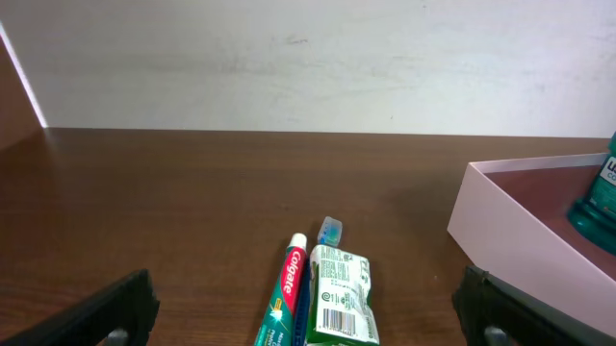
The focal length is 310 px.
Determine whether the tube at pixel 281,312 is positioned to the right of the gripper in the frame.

No

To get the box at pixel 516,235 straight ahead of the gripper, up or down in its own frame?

Down

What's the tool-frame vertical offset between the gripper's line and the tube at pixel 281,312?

0.142 m down

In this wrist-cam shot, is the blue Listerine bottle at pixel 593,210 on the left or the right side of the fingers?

Right

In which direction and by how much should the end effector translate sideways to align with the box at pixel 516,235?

0.172 m right

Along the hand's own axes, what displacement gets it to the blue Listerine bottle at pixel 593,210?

0.321 m right, then 0.119 m down, then 0.225 m forward

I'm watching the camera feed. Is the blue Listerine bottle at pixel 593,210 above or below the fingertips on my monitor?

Above

